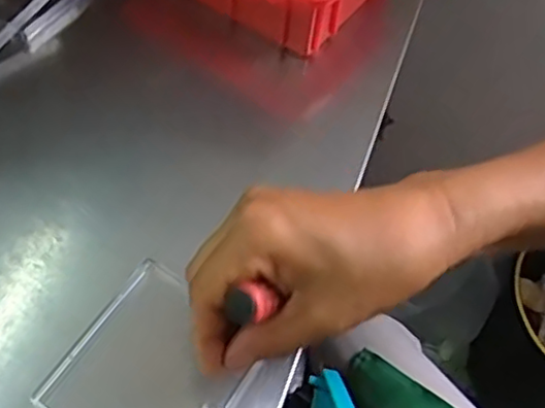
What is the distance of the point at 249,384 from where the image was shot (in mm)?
343

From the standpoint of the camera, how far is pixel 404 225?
0.278 meters

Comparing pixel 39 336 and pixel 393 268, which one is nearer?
pixel 393 268

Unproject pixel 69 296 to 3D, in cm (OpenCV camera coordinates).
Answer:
(-11.3, 5.1, 35.8)

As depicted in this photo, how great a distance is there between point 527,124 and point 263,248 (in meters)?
0.731

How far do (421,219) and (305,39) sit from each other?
22.0 cm

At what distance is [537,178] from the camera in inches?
11.90

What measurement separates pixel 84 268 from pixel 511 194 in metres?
0.224

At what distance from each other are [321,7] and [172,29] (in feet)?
0.503

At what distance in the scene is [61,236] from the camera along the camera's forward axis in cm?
37.9

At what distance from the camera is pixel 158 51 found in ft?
1.813

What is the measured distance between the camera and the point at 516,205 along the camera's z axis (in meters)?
0.292

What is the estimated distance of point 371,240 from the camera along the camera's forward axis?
274 mm

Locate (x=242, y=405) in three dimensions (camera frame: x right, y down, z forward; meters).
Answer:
(-0.016, 0.102, 0.341)

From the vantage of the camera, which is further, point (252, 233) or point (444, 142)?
point (444, 142)

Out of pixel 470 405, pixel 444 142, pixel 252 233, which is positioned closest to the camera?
pixel 252 233

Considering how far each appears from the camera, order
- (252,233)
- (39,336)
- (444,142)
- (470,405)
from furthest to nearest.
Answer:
(444,142) > (470,405) > (39,336) > (252,233)

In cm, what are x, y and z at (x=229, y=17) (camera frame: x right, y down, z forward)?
(-3.3, -14.1, 48.9)

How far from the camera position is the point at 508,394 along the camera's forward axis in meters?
1.177

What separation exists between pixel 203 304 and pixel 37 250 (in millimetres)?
138

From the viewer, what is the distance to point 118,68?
0.569 m

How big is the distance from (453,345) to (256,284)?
0.801 m
